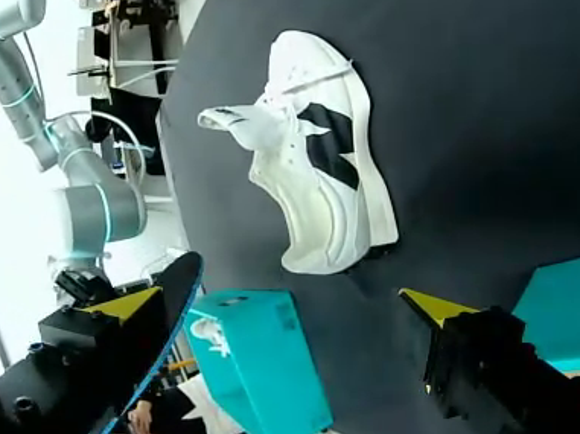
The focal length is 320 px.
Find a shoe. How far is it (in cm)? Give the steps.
Position in the image: (306, 128)
Endpoints: (258, 184), (368, 119)
Size in the image = √((368 − 258)² + (184 − 119)²) = 128 px
True size ≈ 13.8 cm
Distance from the camera = focal length × true size / size in the image = 320 × 13.8 / 128 = 34.5 cm
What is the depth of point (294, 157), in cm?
30.9
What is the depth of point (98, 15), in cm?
304.8
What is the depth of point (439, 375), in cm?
6.5
